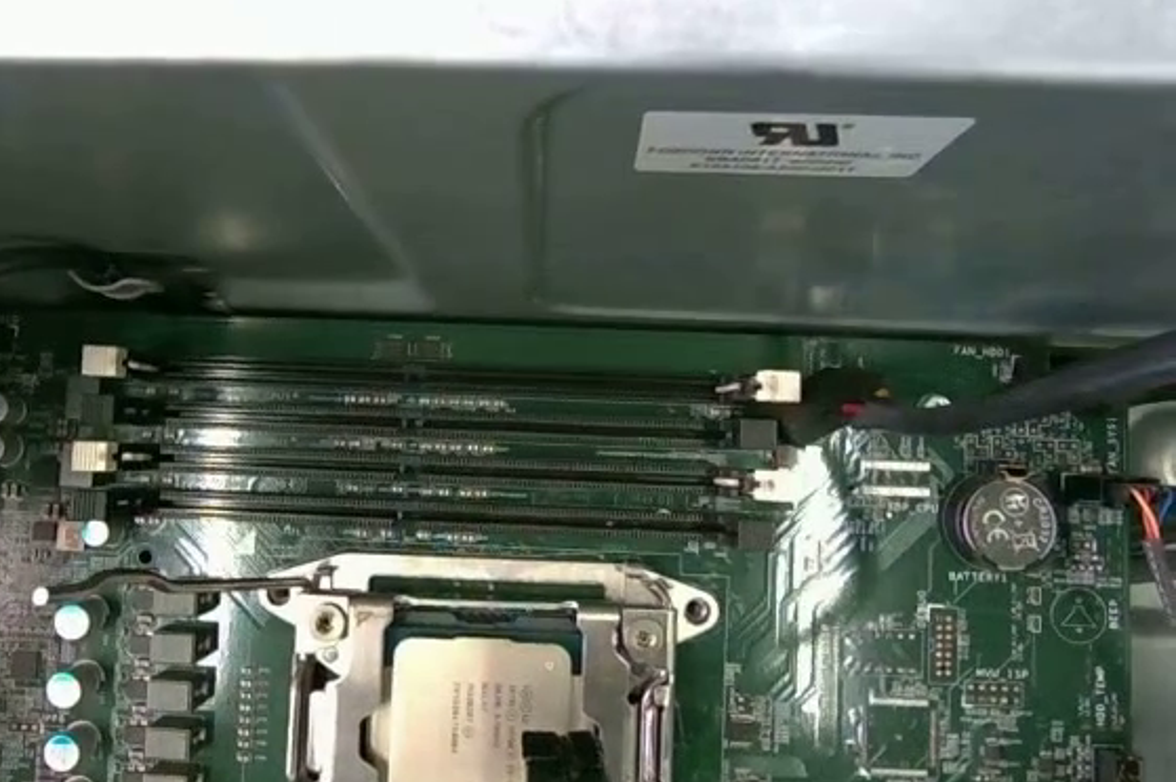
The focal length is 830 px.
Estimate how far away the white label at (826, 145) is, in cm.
8.2
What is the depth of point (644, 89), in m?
0.072
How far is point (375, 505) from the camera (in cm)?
18.8
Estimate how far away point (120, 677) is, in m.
0.188
